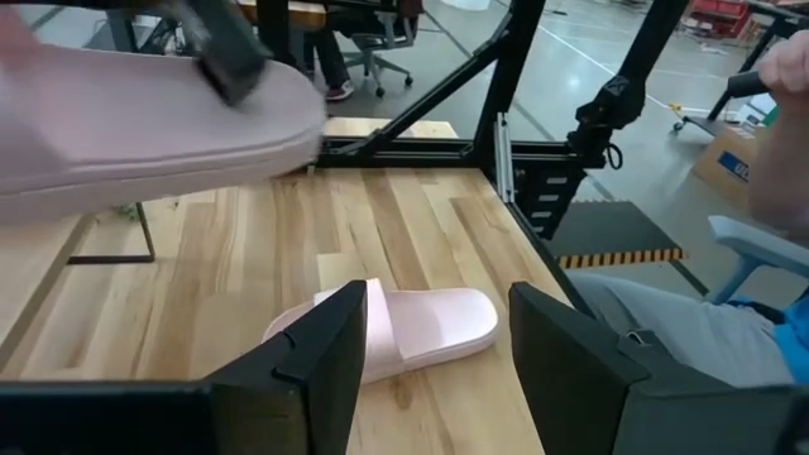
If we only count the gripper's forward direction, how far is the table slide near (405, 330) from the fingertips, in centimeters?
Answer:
The table slide near (405, 330) is 26.2 centimeters ahead.
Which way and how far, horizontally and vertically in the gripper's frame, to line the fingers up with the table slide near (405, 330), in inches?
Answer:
Move 0.5 inches to the left and 7.2 inches down.
